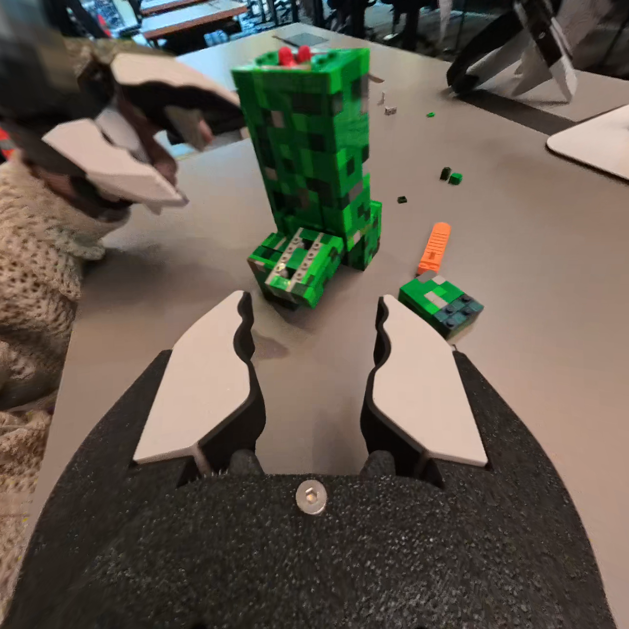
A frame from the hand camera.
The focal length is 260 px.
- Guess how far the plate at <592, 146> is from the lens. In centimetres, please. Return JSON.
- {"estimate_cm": 28.9}
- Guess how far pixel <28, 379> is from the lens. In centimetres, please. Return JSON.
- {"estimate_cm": 25.4}
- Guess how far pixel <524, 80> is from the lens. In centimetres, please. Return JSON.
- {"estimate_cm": 36.9}
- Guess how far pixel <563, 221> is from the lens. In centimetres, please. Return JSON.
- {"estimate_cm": 23.8}
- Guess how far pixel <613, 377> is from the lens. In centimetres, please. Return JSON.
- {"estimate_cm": 16.0}
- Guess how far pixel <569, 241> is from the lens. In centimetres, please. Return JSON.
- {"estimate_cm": 22.4}
